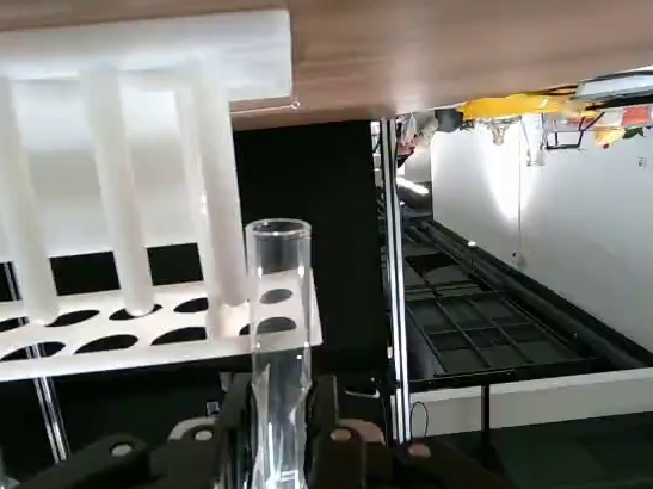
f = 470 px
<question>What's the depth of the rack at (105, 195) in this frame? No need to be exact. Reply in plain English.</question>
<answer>The rack at (105, 195) is at a depth of 12 centimetres.</answer>
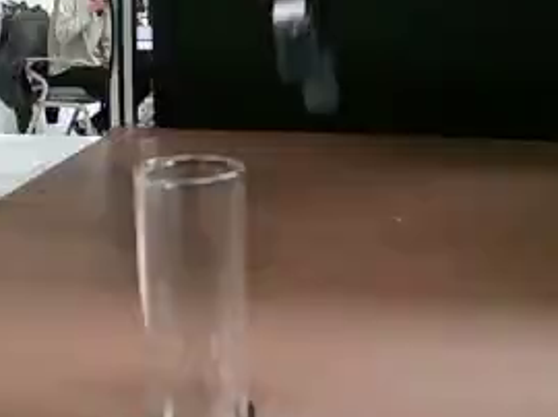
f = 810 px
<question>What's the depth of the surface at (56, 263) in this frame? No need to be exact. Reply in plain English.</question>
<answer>The surface at (56, 263) is at a depth of 64 centimetres.</answer>
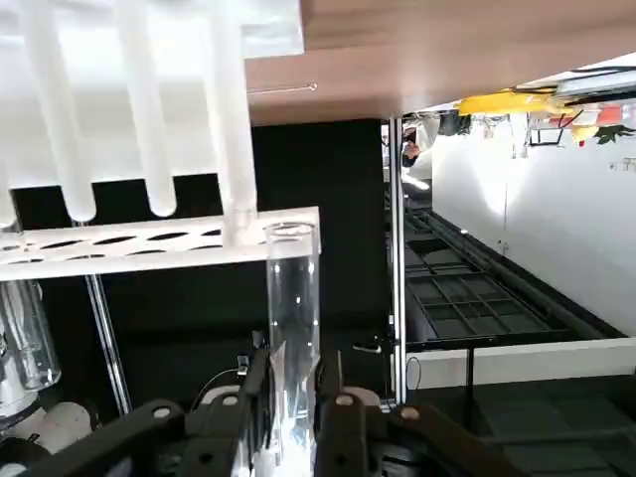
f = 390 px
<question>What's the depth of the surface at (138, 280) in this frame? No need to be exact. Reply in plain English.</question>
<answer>The surface at (138, 280) is at a depth of 147 centimetres.</answer>
